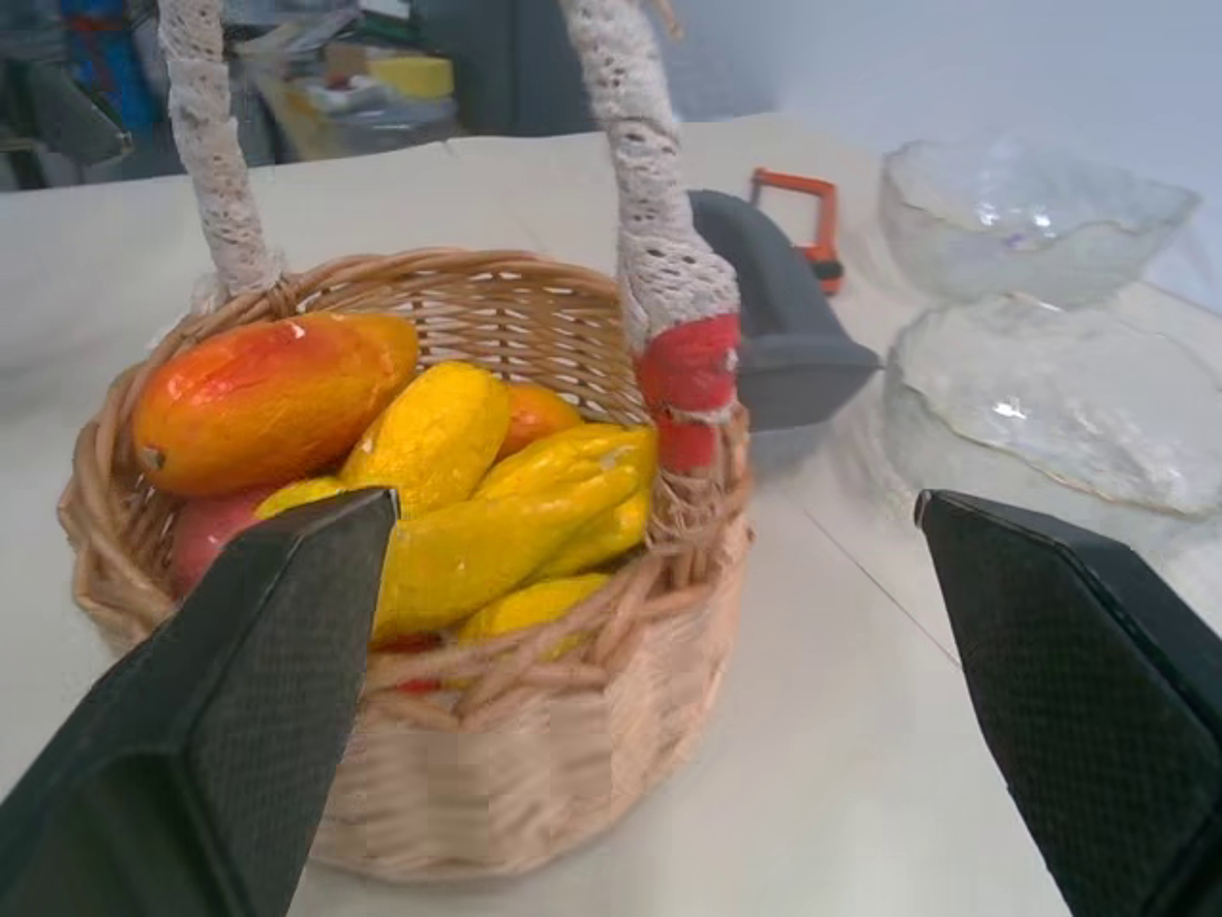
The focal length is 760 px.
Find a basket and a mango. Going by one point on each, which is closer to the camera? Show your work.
Basket: at (485, 778), depth ≈ 17.5 cm
Mango: at (260, 405), depth ≈ 21.1 cm
Compare the depths: 17.5 < 21.1
Closer: basket
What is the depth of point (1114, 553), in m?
0.071
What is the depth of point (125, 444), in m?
0.215
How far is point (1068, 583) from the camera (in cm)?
7.0
